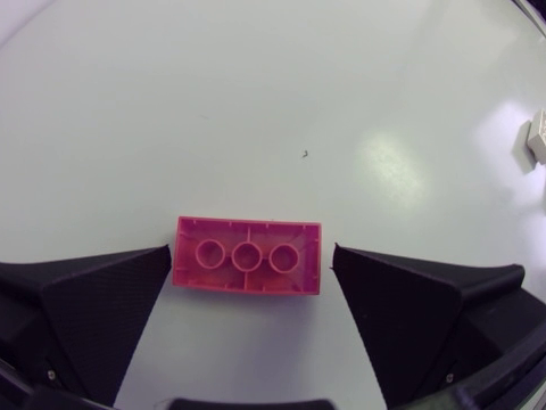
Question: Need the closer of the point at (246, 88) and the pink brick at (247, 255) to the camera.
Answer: the pink brick at (247, 255)

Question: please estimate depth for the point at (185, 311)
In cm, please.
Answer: about 12.1 cm

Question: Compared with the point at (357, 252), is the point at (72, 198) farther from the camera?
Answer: yes

